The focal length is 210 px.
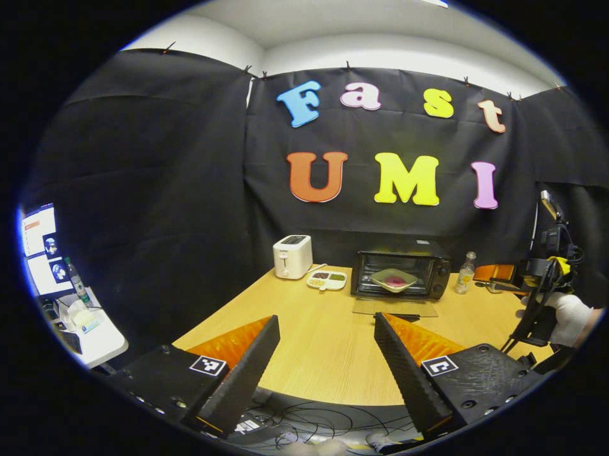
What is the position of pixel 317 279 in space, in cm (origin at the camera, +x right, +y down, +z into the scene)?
(4.7, 22.7, 76.1)

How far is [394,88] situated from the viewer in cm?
80.2

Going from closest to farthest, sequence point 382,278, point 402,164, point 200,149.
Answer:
point 382,278
point 200,149
point 402,164

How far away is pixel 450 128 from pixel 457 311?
101.7 cm

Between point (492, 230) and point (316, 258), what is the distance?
979 mm

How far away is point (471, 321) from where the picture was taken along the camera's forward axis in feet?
1.280

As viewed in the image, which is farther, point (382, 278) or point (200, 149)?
point (200, 149)

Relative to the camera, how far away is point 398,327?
0.109m

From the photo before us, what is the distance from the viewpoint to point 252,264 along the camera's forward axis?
109.5 cm

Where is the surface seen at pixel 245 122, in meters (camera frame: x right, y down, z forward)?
(-0.351, -0.663, 0.958)

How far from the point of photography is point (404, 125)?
842 millimetres

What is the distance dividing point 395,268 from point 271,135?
0.953m

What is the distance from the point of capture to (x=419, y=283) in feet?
2.002

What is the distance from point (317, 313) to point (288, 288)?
19.1 cm

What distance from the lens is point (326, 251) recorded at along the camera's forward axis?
100.1 cm

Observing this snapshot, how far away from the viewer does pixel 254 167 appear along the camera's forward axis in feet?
3.259

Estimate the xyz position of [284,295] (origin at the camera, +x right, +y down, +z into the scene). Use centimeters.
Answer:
(-7.5, 26.6, 67.1)

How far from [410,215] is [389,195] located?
152 mm

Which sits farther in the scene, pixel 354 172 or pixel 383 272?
pixel 354 172

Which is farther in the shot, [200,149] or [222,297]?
[222,297]

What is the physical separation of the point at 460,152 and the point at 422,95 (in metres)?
0.438

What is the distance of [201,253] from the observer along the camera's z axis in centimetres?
81.9

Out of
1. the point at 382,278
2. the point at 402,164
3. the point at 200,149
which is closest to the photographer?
the point at 382,278
